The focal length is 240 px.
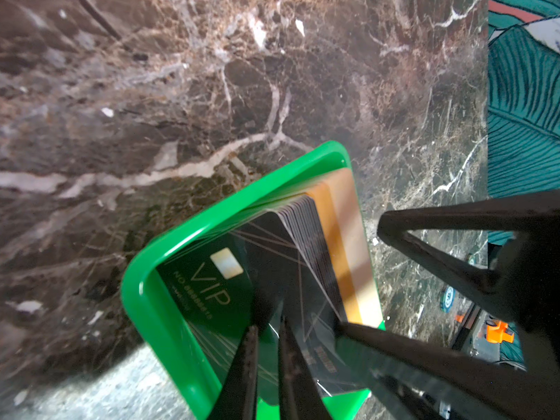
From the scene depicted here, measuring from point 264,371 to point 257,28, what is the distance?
152 mm

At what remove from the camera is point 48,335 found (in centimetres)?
7.8

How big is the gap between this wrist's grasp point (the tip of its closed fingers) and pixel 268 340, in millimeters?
3

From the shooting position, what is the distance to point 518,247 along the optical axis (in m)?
0.118

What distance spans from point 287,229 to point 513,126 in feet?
1.734

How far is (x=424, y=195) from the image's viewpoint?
25.7cm

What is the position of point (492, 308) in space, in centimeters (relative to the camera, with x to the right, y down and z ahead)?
(11.4, 4.9, 13.6)

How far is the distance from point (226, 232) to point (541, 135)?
543mm

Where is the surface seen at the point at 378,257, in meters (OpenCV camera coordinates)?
(0.084, 0.038, 0.210)

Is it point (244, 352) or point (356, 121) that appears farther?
point (356, 121)

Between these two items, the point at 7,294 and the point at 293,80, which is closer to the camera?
the point at 7,294

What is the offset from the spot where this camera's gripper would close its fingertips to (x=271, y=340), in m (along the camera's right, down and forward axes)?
(0.003, 0.001, 0.002)

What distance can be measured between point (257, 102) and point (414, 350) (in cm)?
11.4

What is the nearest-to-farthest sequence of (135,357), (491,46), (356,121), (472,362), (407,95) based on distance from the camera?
(472,362), (135,357), (356,121), (407,95), (491,46)

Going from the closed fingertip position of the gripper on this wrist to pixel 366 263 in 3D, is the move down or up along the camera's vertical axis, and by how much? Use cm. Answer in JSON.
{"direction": "up", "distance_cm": 2.4}

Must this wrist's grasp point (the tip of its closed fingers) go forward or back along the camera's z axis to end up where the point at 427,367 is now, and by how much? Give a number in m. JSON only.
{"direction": "back", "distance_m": 0.026}

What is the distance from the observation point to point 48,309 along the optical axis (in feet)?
0.253

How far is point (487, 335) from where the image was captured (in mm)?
429

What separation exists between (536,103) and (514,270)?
42.6 centimetres

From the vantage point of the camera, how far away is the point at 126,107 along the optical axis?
8.5 cm

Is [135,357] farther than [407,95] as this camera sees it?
No

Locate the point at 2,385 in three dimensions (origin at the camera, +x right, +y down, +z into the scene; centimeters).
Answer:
(-9.0, 5.3, 7.2)

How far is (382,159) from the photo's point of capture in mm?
199

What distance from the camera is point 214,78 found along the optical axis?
105 millimetres

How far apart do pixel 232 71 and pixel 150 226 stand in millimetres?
77

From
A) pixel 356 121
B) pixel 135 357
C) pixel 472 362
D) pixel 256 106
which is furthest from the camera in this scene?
pixel 356 121

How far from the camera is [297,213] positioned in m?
0.085
